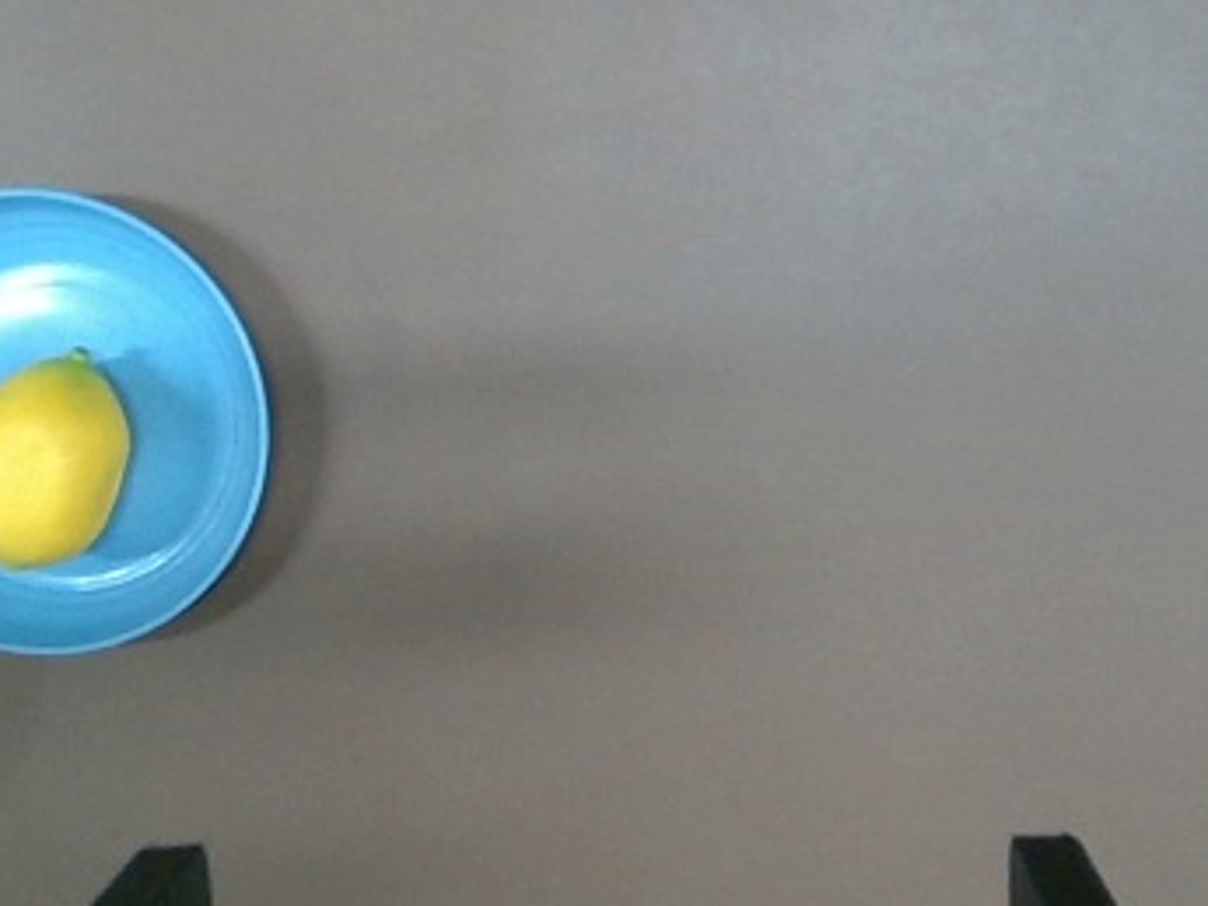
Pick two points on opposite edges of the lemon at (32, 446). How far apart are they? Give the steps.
Physical size ≈ 7.4 cm
Edge pixels: (10, 379), (69, 555)
Size in the image = √((69 - 10)² + (555 - 379)²) = 186 px
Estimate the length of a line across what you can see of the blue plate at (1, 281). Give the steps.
Physical size ≈ 19.6 cm
Edge pixels: (35, 190), (35, 652)
Size in the image = 652 - 190 = 462 px
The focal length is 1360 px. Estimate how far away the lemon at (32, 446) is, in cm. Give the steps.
Depth = focal length × physical size / size in the image = 1360 × 7.4 / 186 = 54.1 cm
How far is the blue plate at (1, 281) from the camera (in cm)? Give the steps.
Depth = focal length × physical size / size in the image = 1360 × 19.6 / 462 = 57.7 cm
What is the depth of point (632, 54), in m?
0.568
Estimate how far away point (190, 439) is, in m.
0.578
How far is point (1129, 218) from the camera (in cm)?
57.2
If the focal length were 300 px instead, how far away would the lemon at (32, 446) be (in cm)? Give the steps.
Depth = focal length × physical size / size in the image = 300 × 7.4 / 186 = 11.9 cm
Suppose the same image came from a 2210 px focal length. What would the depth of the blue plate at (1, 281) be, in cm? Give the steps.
Depth = focal length × physical size / size in the image = 2210 × 19.6 / 462 = 93.8 cm
